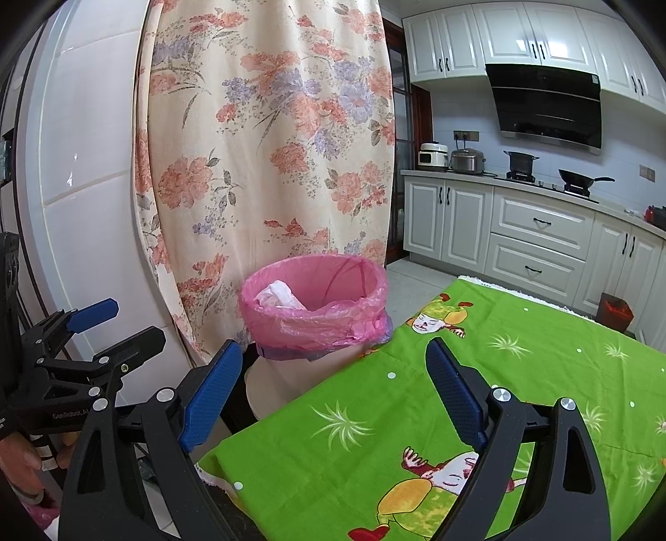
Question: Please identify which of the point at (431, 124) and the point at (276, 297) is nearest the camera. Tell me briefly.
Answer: Looks like the point at (276, 297).

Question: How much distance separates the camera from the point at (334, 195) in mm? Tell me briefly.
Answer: The depth is 620 millimetres.

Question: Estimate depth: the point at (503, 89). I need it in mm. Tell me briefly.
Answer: Somewhere near 1193 millimetres.

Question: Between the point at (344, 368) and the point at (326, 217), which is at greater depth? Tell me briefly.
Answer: That would be the point at (326, 217).

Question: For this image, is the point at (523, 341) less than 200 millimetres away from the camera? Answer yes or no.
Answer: No

